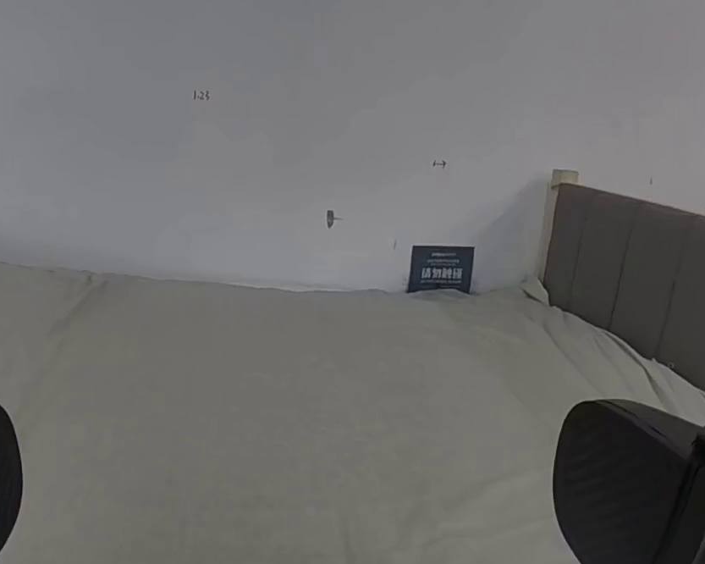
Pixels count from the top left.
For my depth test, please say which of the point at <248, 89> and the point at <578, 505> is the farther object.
It would be the point at <248, 89>.
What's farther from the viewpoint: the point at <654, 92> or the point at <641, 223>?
It would be the point at <654, 92>.
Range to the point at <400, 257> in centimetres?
The point at <400, 257> sits about 125.7 cm away.
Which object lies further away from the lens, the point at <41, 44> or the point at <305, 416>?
The point at <41, 44>.
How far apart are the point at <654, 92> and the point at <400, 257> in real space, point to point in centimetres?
Somewhere around 96.7 cm.
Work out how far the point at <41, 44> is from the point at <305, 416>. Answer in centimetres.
Straight line: 107.6 cm.
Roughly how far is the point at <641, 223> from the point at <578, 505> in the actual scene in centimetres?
94.9 cm
